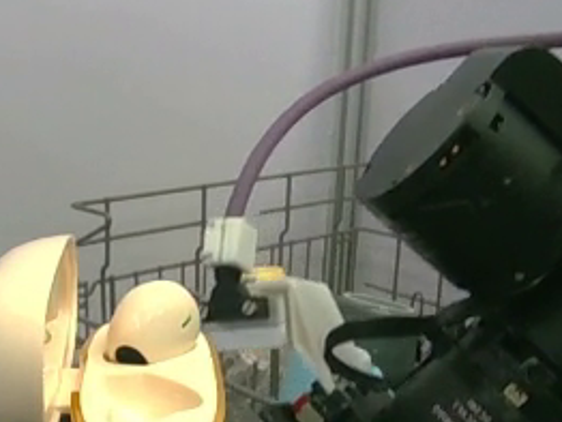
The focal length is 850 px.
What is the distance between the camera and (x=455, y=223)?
0.869 feet

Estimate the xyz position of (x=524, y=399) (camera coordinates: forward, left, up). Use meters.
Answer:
(0.279, -0.078, -0.062)

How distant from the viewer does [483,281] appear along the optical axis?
0.894 ft

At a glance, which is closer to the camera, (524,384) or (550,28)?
(524,384)

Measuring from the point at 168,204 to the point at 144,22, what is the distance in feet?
0.606

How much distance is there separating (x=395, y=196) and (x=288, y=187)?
710mm

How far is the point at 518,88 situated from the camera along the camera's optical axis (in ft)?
0.869

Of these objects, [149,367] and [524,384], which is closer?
[149,367]

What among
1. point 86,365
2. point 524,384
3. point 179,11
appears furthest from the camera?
point 179,11

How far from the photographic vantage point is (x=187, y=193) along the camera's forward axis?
909 mm

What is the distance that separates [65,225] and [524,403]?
604 millimetres

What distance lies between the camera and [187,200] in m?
0.913

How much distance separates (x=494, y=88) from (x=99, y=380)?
0.576 feet

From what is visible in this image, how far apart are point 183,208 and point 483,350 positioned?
64.5 cm

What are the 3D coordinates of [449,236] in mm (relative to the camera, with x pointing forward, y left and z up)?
(267, -51, -9)

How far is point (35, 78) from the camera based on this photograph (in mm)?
763

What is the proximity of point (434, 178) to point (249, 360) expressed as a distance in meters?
0.456

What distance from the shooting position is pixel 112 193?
84.2cm

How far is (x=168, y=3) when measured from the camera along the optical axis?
861 mm

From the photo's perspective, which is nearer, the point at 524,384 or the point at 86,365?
the point at 86,365

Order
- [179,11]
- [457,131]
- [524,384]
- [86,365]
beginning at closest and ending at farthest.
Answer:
[86,365] → [457,131] → [524,384] → [179,11]

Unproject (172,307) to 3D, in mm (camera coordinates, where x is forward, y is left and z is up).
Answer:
(139, 18, -16)

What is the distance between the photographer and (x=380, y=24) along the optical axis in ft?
3.426
